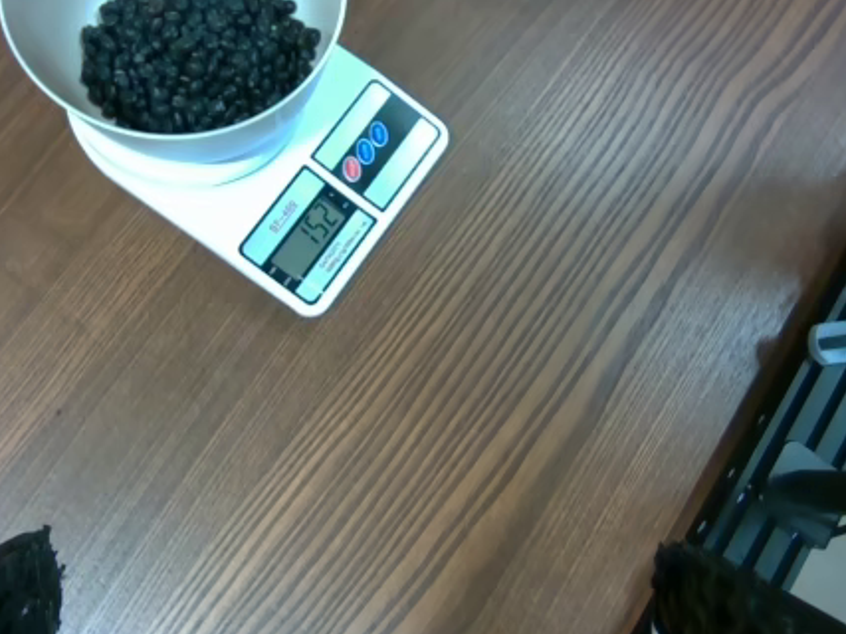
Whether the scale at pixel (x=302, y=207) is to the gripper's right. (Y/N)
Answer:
N
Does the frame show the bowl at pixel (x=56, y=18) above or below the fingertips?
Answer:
The bowl at pixel (x=56, y=18) appears above the fingertips in the frame.
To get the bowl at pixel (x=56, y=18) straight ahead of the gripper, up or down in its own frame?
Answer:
It's up.
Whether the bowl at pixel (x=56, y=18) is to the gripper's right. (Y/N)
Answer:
N
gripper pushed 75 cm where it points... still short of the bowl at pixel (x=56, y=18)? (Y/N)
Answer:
N
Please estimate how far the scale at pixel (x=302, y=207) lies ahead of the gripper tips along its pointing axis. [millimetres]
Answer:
308 mm ahead.
